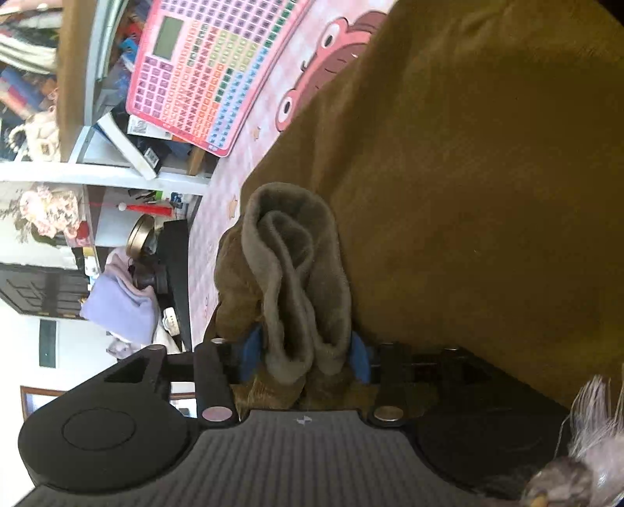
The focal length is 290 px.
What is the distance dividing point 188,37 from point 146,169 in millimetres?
266

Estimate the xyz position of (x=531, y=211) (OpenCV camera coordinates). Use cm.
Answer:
(8.0, -1.7, 7.7)

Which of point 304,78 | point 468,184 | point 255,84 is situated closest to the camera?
point 468,184

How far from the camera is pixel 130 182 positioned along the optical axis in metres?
0.51

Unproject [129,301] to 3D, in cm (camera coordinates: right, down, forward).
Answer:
(-43.9, 10.6, 64.8)

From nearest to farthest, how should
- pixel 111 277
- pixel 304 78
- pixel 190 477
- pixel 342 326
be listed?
pixel 190 477, pixel 342 326, pixel 304 78, pixel 111 277

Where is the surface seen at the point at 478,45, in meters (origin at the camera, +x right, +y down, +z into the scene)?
(0.075, -0.092, 0.081)

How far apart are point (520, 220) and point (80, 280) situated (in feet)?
7.15

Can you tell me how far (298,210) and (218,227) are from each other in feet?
1.12

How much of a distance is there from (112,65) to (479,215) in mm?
561

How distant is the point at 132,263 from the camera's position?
73.8 centimetres

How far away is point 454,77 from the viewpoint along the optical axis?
98mm

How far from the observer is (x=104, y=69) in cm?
32.7

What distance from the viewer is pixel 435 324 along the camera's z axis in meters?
0.11

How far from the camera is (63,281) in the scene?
1.56 meters

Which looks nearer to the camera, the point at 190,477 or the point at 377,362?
the point at 190,477

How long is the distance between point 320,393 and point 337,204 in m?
0.11

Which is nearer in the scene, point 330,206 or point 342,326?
point 342,326

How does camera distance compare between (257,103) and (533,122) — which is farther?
(257,103)

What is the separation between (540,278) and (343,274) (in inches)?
4.03

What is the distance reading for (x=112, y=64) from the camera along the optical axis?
0.33 m

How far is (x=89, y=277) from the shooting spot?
0.96 meters

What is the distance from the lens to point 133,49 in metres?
0.33
